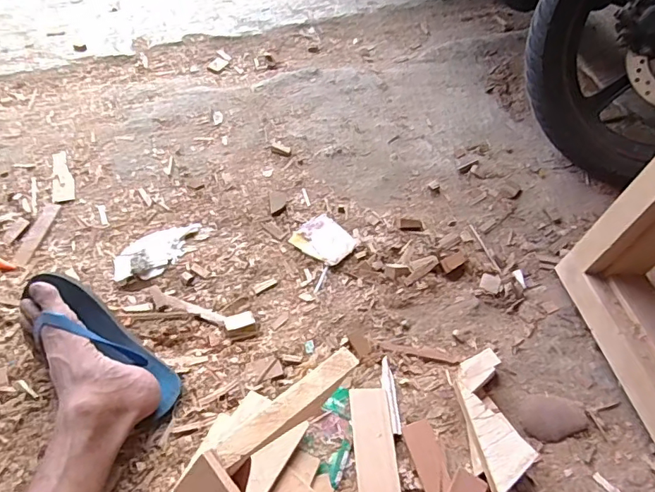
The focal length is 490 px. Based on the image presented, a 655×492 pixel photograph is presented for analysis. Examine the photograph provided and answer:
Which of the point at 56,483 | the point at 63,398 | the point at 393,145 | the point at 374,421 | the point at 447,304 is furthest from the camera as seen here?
the point at 393,145

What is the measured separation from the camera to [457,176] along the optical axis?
93.5 cm

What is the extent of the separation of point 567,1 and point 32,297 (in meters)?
0.945

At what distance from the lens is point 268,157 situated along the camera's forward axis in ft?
3.080

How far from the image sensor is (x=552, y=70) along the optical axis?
34.31 inches

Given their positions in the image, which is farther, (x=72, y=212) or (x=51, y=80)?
(x=51, y=80)

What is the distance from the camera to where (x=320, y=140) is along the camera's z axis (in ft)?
3.179

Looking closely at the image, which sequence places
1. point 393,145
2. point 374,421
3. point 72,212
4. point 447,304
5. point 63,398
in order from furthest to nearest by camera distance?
point 393,145 > point 72,212 > point 447,304 > point 374,421 > point 63,398

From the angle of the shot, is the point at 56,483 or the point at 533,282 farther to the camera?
the point at 533,282

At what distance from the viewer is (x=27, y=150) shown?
3.018 ft

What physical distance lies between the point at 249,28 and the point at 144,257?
0.719 meters

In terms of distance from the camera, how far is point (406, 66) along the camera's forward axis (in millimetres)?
1125

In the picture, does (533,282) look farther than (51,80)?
No

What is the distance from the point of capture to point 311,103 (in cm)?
102.3

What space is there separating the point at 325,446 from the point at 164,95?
776 mm

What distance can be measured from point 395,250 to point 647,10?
1.758ft

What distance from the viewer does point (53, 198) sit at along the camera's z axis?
855mm

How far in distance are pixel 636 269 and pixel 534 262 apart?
145 mm

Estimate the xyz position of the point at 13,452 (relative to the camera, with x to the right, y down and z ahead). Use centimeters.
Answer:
(-38.9, 25.6, 60.3)

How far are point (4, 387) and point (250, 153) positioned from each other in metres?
0.548

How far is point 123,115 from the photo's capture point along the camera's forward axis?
0.977 m

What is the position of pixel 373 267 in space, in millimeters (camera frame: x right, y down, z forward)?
(74, 34, 788)

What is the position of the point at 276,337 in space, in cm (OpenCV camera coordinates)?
(-7.4, 13.2, 71.0)
